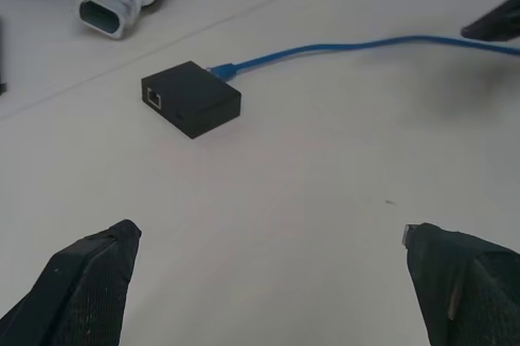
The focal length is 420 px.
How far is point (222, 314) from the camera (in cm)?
17.5
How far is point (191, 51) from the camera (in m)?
0.34
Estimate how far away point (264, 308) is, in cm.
17.9
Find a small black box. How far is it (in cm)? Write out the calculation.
Pixel: (185, 93)
Edges: (156, 74), (226, 122)
Size in the image = sqrt((226 - 156)**2 + (122 - 74)**2) = 85 px
True size ~ 5.8 cm
Distance = focal length * true size / size in the image = 420 * 5.8 / 85 = 28.7 cm
